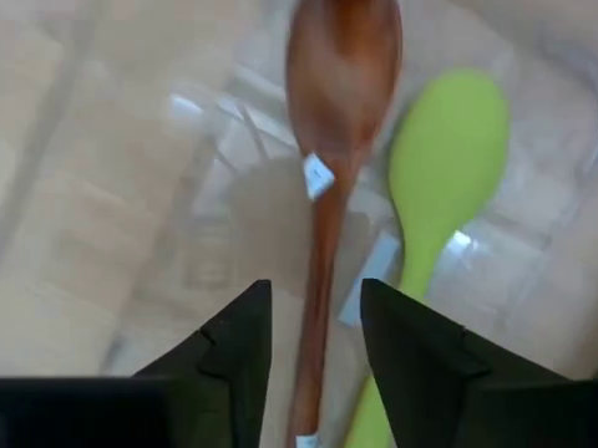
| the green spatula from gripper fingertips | 9.4 cm |
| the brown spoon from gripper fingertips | 9.7 cm |
